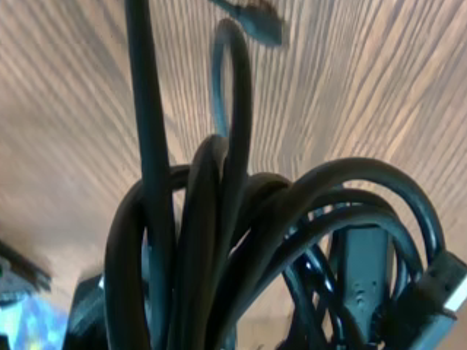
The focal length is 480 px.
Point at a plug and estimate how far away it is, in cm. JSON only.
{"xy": [261, 22], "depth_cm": 23.2}
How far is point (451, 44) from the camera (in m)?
0.260
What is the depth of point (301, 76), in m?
0.277
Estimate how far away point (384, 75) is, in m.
0.280
